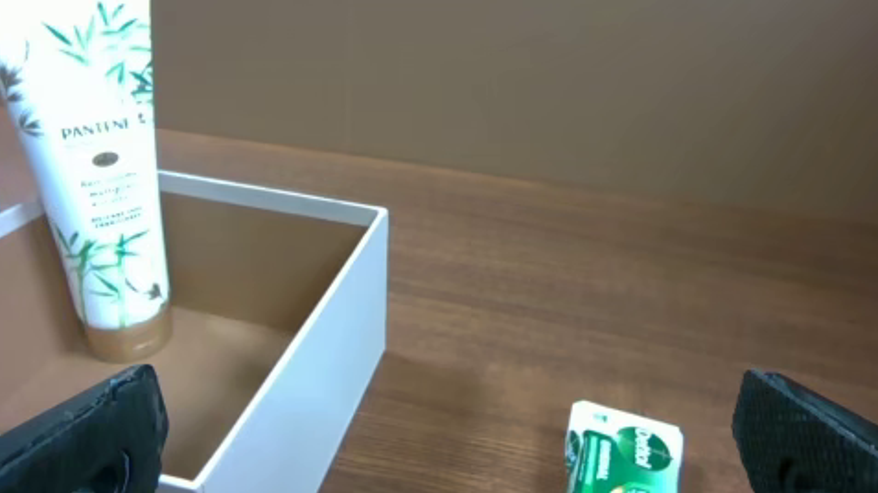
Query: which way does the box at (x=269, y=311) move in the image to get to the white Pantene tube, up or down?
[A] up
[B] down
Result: [A]
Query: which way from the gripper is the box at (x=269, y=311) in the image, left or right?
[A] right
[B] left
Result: [B]
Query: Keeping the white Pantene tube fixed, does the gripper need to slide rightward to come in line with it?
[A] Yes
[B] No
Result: [B]
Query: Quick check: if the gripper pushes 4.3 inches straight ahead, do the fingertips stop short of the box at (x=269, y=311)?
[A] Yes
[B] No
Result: [A]
